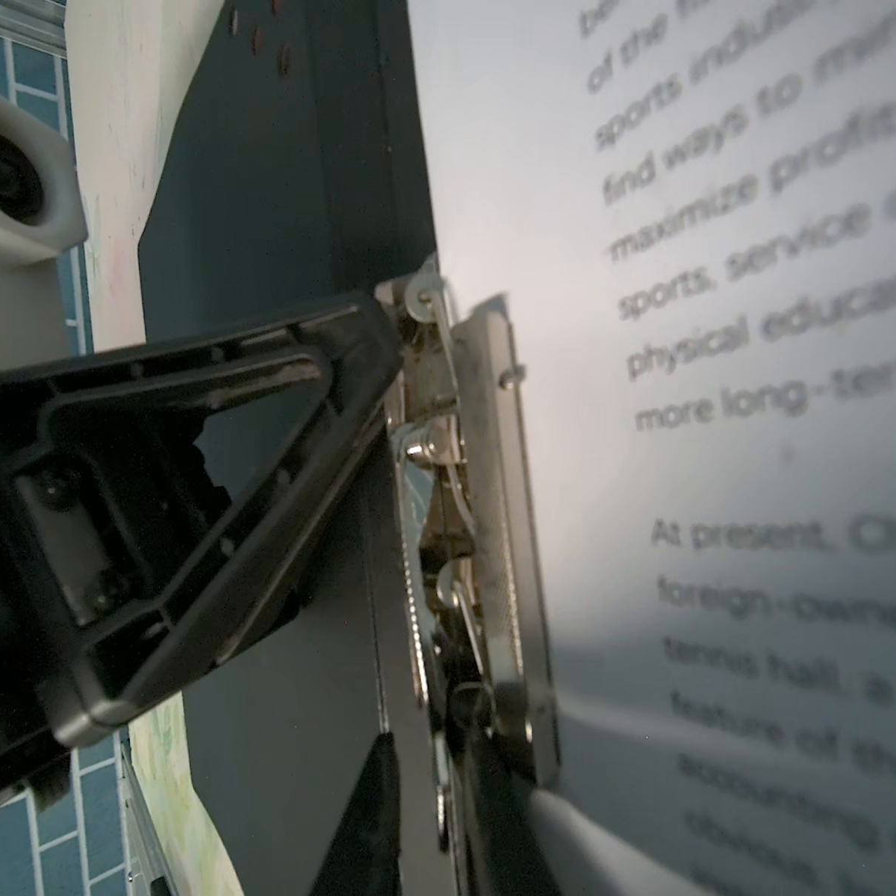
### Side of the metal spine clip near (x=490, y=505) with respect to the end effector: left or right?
right

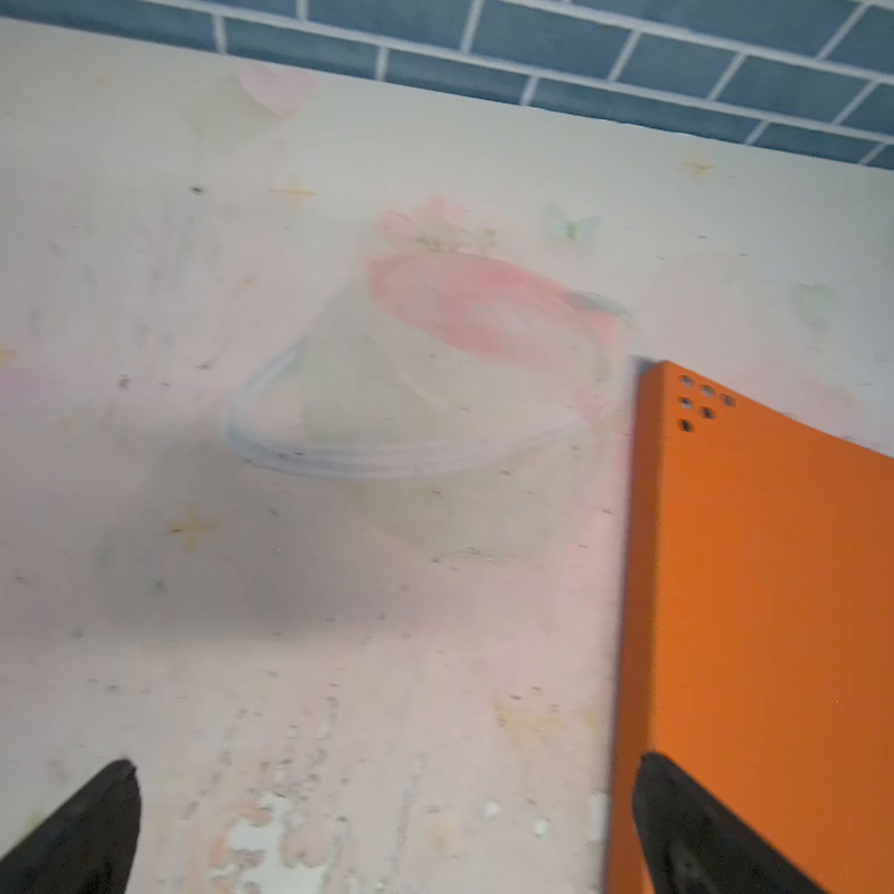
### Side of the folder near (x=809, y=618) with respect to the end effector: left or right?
right

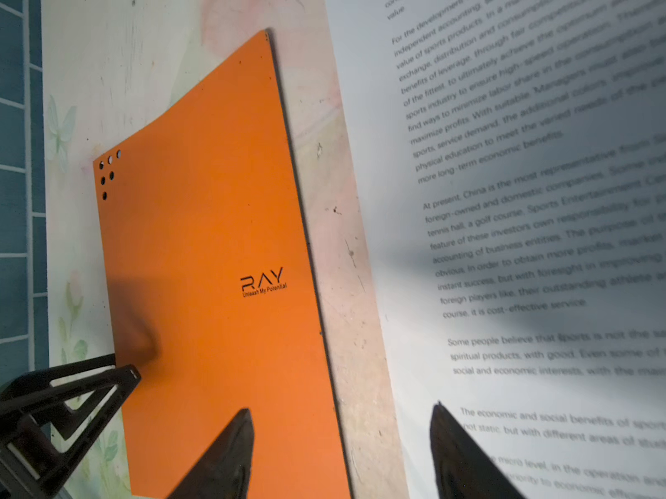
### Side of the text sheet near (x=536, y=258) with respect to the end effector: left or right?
right

